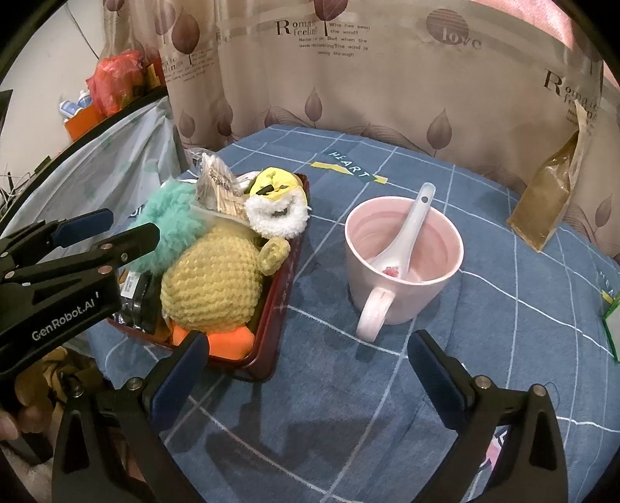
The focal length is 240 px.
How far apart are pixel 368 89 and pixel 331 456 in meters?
0.541

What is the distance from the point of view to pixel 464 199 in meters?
0.319

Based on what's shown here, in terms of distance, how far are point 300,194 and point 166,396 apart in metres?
0.178

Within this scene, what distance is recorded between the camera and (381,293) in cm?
14.9

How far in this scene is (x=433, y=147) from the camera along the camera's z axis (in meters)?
0.394

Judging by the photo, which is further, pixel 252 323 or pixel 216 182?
pixel 216 182

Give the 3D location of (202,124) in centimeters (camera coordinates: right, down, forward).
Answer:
(-29.1, -37.6, 52.7)

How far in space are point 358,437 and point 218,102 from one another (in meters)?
0.718

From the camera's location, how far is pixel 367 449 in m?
0.135

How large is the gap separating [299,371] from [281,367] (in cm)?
1.6

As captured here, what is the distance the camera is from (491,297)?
206mm

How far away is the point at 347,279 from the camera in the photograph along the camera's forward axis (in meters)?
0.233

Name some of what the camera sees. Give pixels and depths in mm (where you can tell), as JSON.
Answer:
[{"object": "white spoon", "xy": [411, 228], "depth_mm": 189}, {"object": "dark red tray", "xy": [286, 279], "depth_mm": 201}, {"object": "fluffy teal scrunchie", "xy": [167, 221], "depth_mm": 157}, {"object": "brown pouch", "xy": [550, 201]}, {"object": "pink mug", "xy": [403, 300], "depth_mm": 155}, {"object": "yellow knitted plush", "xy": [213, 279], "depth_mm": 158}]

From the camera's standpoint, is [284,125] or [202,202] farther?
[284,125]

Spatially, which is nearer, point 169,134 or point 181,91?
point 181,91

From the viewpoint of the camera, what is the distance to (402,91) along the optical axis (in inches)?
13.23

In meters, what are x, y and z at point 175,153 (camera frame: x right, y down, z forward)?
(-0.428, -0.350, 0.623)

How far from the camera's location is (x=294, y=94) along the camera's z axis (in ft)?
1.404
